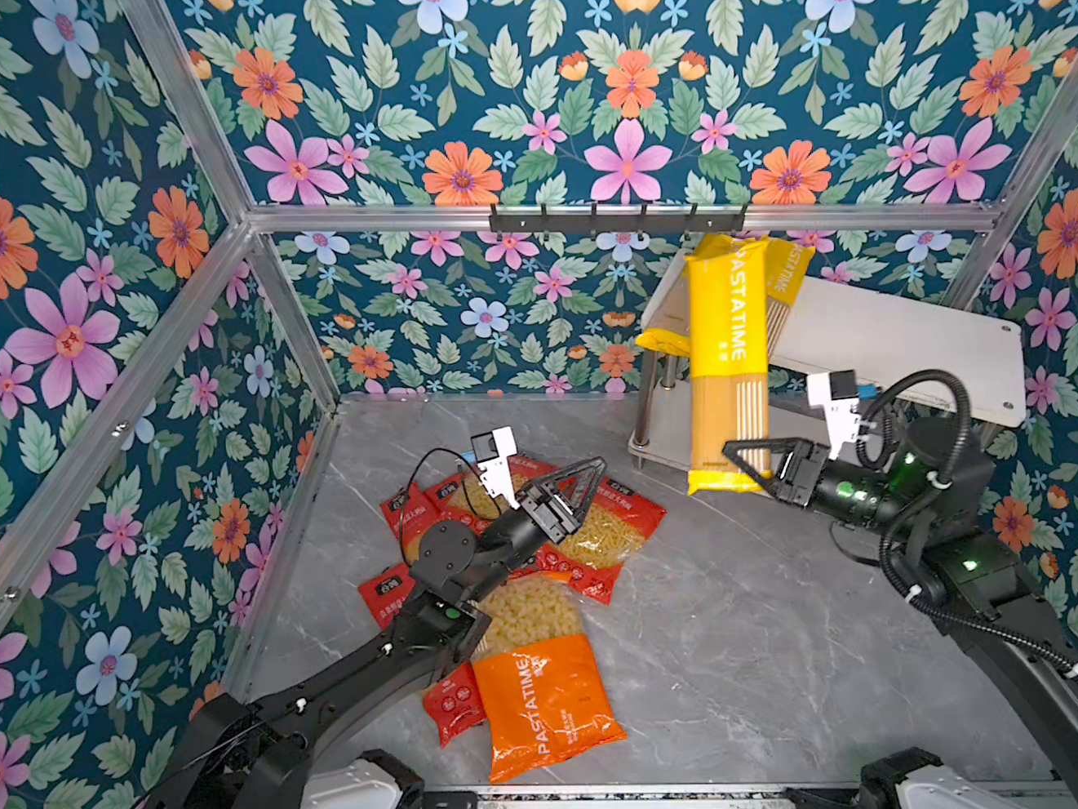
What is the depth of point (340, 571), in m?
0.99
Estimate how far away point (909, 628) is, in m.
0.92
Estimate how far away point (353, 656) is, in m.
0.54
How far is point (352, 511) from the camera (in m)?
1.07
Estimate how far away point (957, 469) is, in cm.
47.3
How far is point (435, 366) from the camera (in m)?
1.21
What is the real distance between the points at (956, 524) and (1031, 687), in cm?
13.4
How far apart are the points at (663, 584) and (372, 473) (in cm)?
57.2
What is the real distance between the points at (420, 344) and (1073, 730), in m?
1.08
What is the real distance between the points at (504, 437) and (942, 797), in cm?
57.7
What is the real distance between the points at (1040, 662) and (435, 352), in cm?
104.2
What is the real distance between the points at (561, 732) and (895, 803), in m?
0.40
